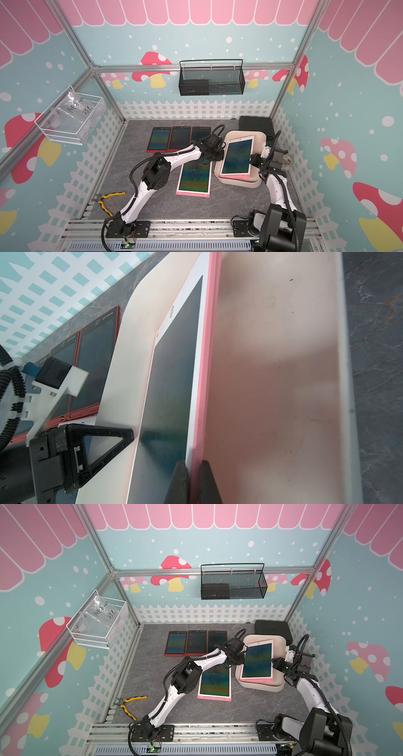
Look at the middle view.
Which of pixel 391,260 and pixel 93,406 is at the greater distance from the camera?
pixel 93,406
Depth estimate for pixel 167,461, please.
~124 millimeters
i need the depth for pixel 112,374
~246 millimeters
